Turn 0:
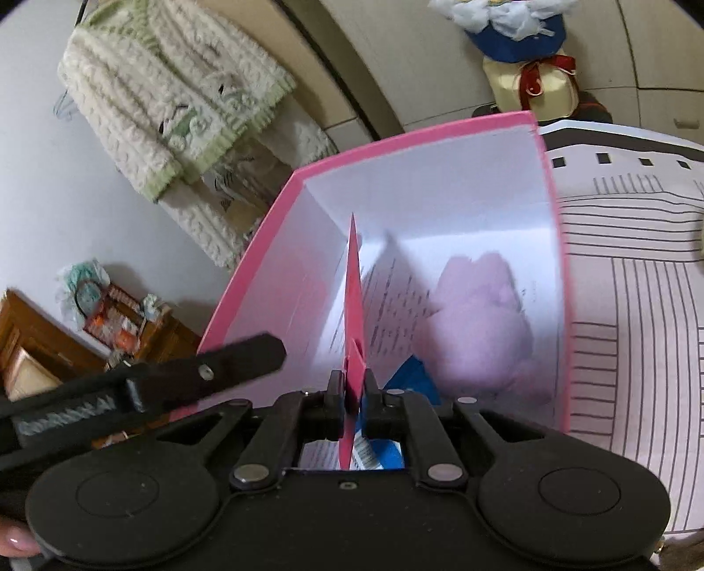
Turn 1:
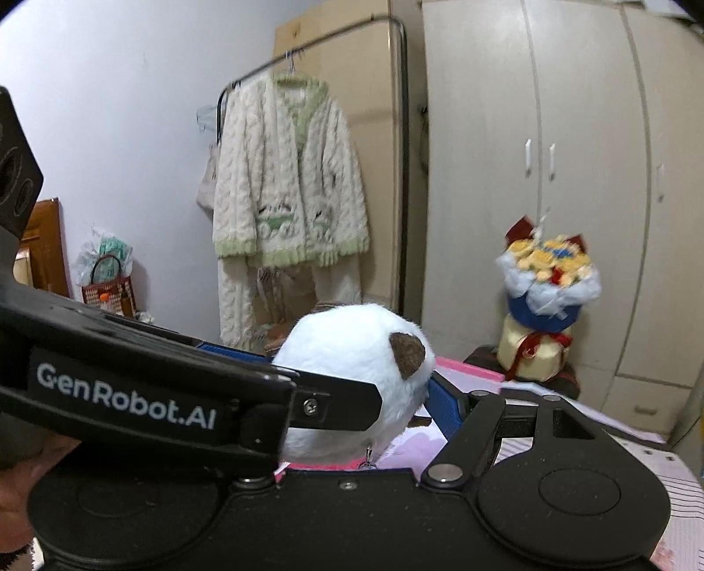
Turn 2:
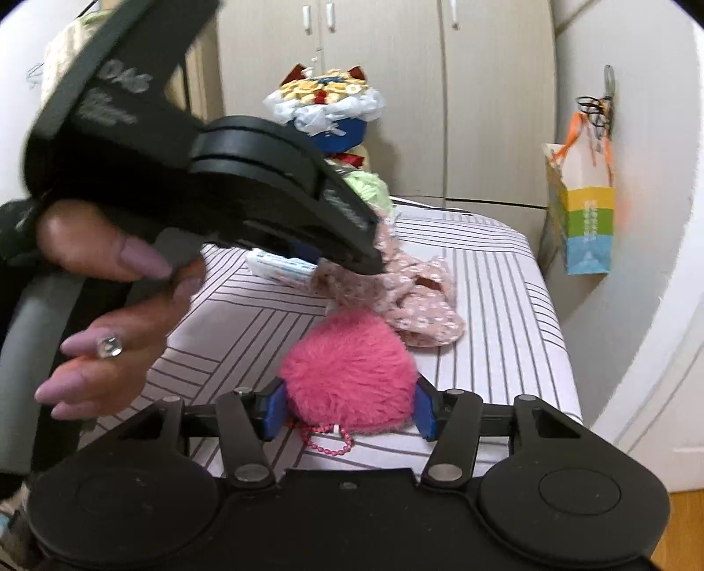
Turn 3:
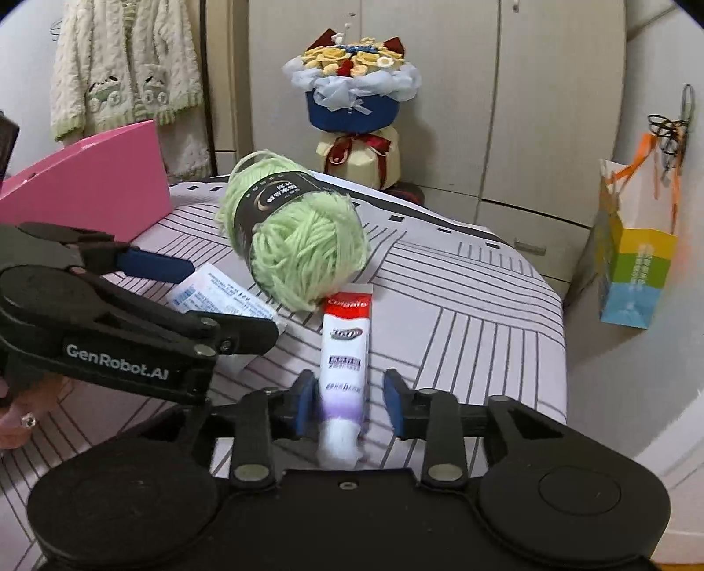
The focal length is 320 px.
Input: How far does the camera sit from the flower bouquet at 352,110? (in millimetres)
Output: 560 mm
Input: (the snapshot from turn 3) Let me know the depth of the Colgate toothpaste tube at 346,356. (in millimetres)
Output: 156 mm
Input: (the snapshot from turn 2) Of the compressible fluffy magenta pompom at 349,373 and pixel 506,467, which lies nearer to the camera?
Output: pixel 506,467
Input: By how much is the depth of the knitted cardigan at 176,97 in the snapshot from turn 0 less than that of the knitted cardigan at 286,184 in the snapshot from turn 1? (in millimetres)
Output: 328 mm
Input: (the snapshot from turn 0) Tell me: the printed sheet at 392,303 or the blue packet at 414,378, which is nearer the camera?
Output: the blue packet
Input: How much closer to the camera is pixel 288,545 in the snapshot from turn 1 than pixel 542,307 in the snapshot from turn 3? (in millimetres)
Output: 185 mm
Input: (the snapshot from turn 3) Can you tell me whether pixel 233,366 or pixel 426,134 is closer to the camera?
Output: pixel 233,366
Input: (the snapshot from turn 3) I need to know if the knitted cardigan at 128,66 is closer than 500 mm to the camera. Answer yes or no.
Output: no
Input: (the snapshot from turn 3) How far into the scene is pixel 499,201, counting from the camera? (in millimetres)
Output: 794 mm
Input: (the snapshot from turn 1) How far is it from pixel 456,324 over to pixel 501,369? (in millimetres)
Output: 267 mm
